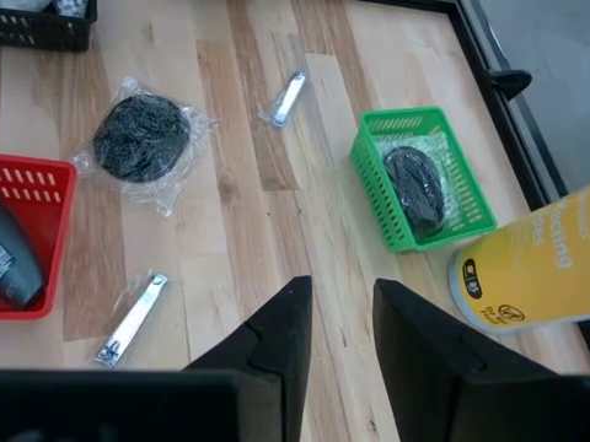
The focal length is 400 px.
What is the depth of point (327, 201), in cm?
42.2
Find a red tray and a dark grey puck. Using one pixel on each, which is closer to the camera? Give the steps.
Red tray: pixel (32, 183), depth ≈ 30.2 cm
Dark grey puck: pixel (141, 135), depth ≈ 37.3 cm
Depths: 30.2 < 37.3
Answer: red tray
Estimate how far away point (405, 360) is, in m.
0.080
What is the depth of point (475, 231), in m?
0.399
